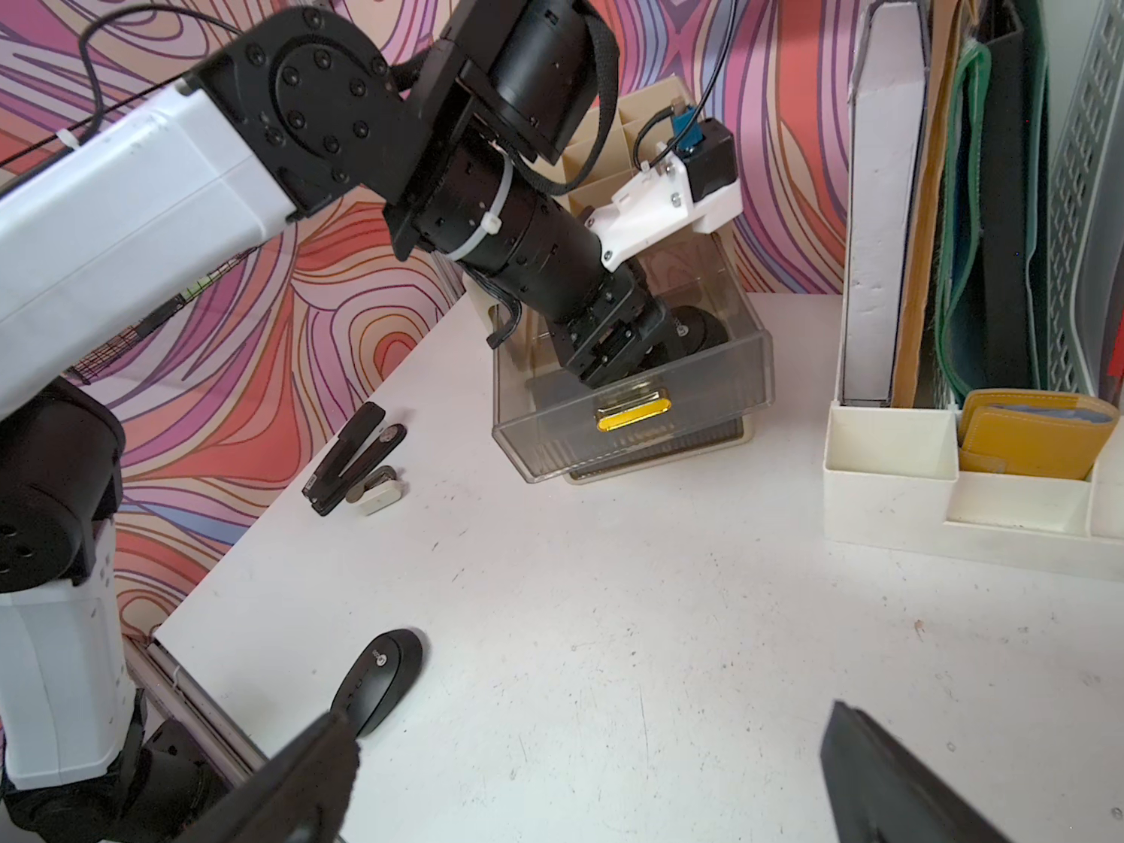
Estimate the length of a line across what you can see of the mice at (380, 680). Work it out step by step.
Physical size ≈ 5.7 cm
Opposite edges: (356, 661), (401, 698)
Apparent size = √((401 - 356)² + (698 - 661)²) = 58 px
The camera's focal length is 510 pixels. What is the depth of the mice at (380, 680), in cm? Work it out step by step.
Distance = focal length × physical size / apparent size = 510 × 5.7 / 58 = 50.1 cm
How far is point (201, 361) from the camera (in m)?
0.680
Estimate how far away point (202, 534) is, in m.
0.714
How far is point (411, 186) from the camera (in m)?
0.249
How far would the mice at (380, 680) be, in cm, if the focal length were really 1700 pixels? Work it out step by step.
Distance = focal length × physical size / apparent size = 1700 × 5.7 / 58 = 167.1 cm
